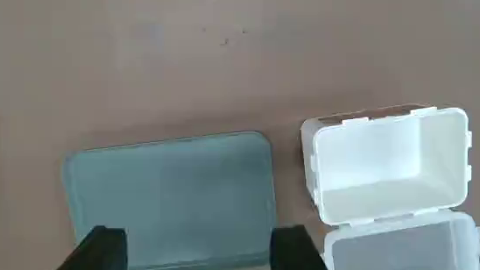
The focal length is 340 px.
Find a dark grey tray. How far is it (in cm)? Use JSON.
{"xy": [191, 199], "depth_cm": 58.6}
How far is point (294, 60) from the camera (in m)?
0.548
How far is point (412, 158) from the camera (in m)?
0.580
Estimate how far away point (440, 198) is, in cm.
51.4
